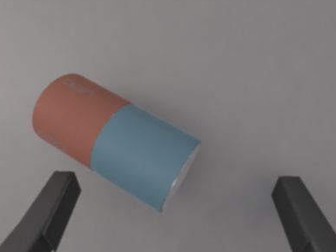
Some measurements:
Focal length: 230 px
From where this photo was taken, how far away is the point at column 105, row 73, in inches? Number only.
4.8

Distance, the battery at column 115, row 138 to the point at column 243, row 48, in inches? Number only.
2.8

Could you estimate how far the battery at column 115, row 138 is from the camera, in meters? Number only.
0.082

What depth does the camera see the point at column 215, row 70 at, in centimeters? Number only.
11.0

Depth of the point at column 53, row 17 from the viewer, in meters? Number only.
0.132

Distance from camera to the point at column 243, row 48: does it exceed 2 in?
Yes

